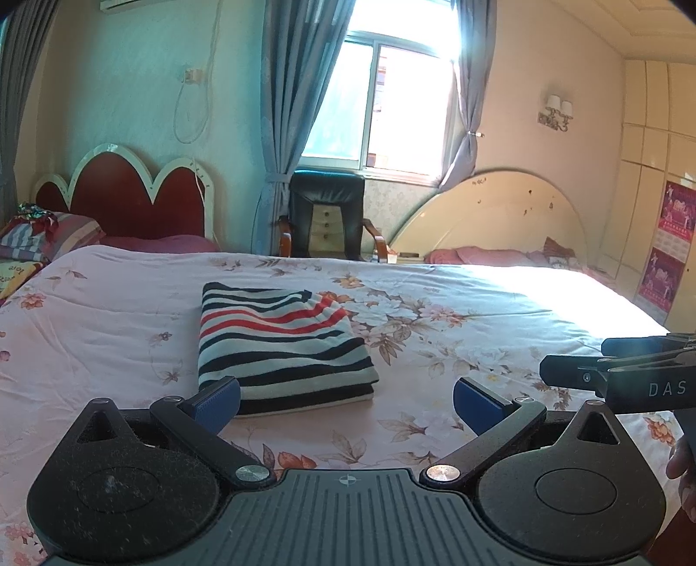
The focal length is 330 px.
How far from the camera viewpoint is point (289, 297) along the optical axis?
55.8cm

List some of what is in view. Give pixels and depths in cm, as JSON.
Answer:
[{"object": "folded striped knit garment", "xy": [279, 344], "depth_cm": 42.7}, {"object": "pink floral bedspread", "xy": [435, 344], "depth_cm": 55.7}]

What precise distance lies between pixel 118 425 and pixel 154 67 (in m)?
2.25

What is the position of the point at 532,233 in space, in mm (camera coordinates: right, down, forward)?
(1472, -547, 2271)

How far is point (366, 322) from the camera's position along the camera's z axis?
607mm

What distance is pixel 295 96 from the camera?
1.53 metres

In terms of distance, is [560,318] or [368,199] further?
[368,199]

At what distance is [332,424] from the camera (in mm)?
371

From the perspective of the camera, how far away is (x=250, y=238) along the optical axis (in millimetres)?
1954

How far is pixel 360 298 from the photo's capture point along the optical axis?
69.2 cm

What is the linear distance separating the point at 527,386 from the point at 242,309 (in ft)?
1.56

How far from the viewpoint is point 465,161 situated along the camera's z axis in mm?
1910

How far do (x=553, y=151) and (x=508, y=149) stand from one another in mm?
506

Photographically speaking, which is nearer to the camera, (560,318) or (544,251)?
(560,318)

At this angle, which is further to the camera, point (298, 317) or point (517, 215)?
point (517, 215)

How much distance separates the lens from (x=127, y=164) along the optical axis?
1.52 meters

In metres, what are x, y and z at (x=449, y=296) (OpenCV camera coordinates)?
(0.241, -0.013, 0.754)

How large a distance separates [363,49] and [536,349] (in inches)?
77.77
